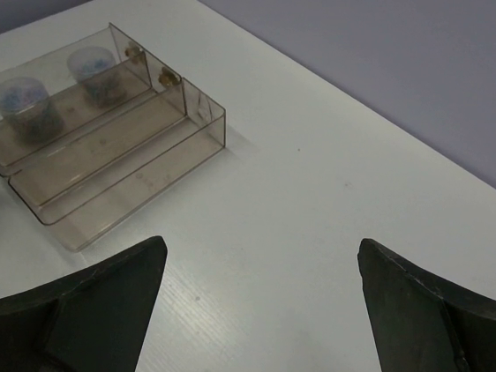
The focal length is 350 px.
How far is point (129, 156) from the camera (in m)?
0.444
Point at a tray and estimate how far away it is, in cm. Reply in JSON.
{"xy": [86, 155], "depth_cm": 40.1}
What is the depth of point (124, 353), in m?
0.111
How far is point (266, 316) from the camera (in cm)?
35.1
